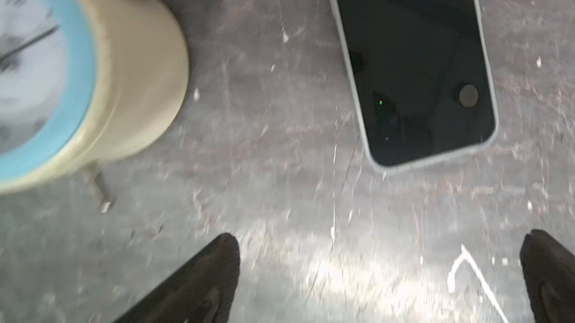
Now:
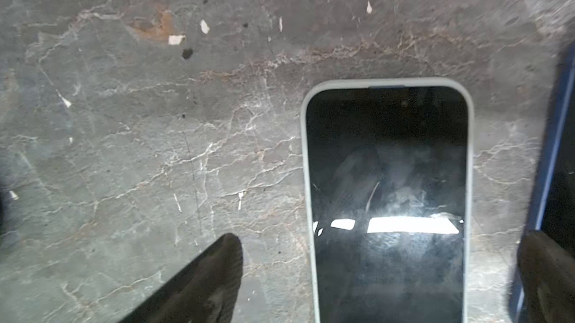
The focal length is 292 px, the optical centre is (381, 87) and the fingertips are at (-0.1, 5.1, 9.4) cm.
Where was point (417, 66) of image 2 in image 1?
[555, 117]
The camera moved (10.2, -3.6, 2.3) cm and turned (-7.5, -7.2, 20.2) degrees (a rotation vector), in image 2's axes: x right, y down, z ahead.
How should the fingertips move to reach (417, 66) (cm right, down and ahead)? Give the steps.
Same point in image 1: (555, 117)
Lens distortion: small
With the camera's turn undone = (555, 117) rotated by (7.5, 7.2, -20.2) degrees = (603, 5)
Disparity in x = 603 − 417 = 186 px
Pixels from centre = 603 − 381 = 222 px
Depth = (focal length × move right − pixels from centre × move ahead) ÷ disparity = (292 × 10.2 − 222 × 2.3) ÷ 186 = (2978.4 − 510.6) ÷ 186 = 2467.8 ÷ 186 = 13.3 cm
Right of the camera = (x − centre x) × depth ÷ focal length = (417 − 381) × 13.3 ÷ 292 = 1.6 cm
Down from the camera = (y − centre y) × depth ÷ focal length = (66 − 87) × 13.3 ÷ 292 = -1.0 cm
From the fingertips = (right, down, depth) − fingertips = (1.6, -1.0, 13.3) − (-0.1, 5.1, 9.4) = (1.7, -6.1, 3.9) cm
Would closing now pinch that exact spot? no
